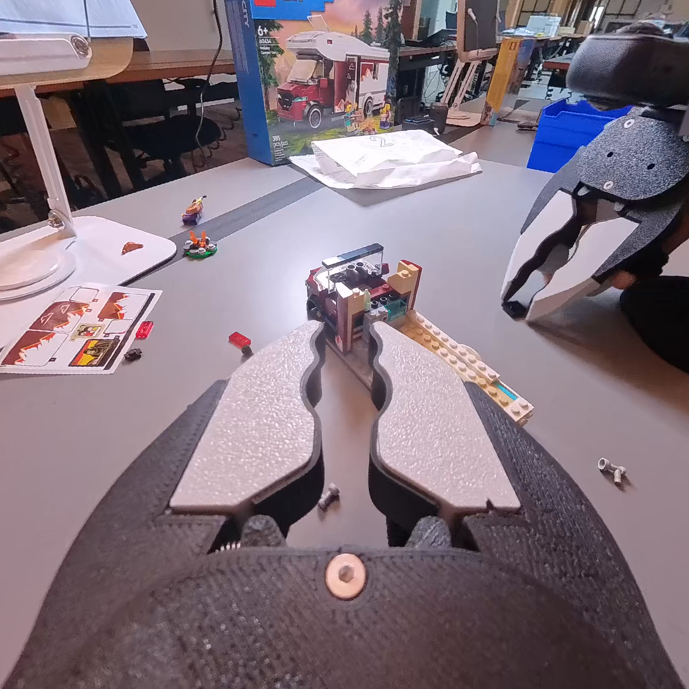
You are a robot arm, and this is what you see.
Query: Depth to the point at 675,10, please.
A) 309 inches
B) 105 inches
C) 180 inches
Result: C
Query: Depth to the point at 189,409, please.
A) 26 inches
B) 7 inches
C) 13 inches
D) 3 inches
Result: D
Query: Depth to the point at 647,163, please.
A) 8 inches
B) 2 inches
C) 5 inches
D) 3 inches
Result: A
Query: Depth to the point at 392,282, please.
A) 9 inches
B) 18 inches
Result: A
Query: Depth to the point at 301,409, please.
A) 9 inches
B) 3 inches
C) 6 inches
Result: B
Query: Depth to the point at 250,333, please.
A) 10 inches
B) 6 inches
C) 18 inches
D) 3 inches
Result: A
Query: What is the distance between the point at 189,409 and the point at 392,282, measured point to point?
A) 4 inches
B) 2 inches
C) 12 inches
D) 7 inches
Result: D
